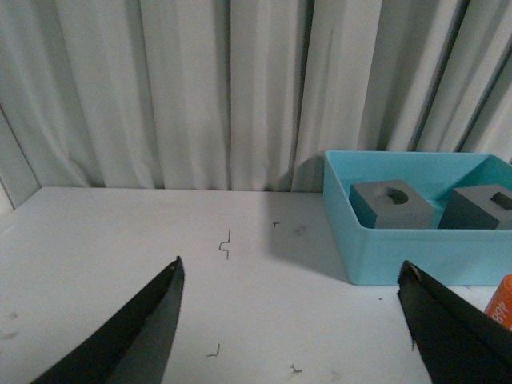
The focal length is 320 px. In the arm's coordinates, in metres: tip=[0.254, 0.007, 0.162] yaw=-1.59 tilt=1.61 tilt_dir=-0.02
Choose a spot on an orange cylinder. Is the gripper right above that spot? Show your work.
Orange cylinder: at (498, 308)
Spot straight below the gripper: below the image
Gap right in the image ≈ 0.264 m
Gap up in the image ≈ 0.167 m
Image right, in the arm's axes = (cos(yaw), sin(yaw)) = (cos(-1.59), sin(-1.59)) = (-0.019, -1.000)
Image up, in the arm's axes = (-sin(yaw), cos(yaw)) = (1.000, -0.019)
Move = gap right × image right + gap up × image up = 0.264 × (-0.019, -1.000) + 0.167 × (1.000, -0.019) = (0.162, -0.267) m
Target = tip + move = (0.254, 0.007) + (0.162, -0.267) = (0.416, -0.260) m
Length of the move = √(0.162² + (-0.267)²) = 0.312 m
Lined up (within 0.02 m)? 0.312 ≥ 0.02, so no
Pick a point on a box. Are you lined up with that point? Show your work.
Box: at (459, 256)
Spot straight below the gripper: below the image
Gap right in the image ≈ 0.258 m
Gap up in the image ≈ 0.240 m
Image right, in the arm's axes = (cos(yaw), sin(yaw)) = (cos(-1.59), sin(-1.59)) = (-0.019, -1.000)
Image up, in the arm's axes = (-sin(yaw), cos(yaw)) = (1.000, -0.019)
Move = gap right × image right + gap up × image up = 0.258 × (-0.019, -1.000) + 0.240 × (1.000, -0.019) = (0.235, -0.263) m
Target = tip + move = (0.254, 0.007) + (0.235, -0.263) = (0.489, -0.256) m
Length of the move = √(0.235² + (-0.263)²) = 0.353 m
Lined up (within 0.02 m)? 0.353 ≥ 0.02, so no
